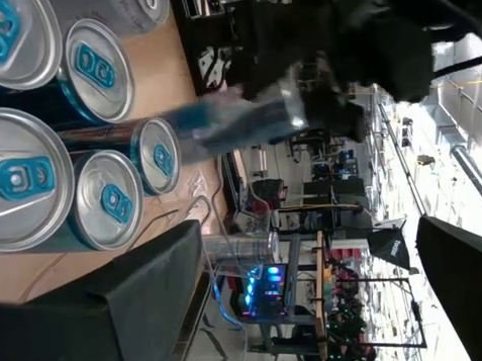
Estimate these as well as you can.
- Along the hand's own axes, what displacement gets it to the blue-tabbed soda can at (7, 38)?
- Left by 109 mm, up by 62 mm, forward by 35 mm
- How far does the TCP still need to travel forward to reach the level of the silver soda can at (101, 227)?
- 49 mm
- right shift needed to reach the silver soda can at (101, 227)?
- No
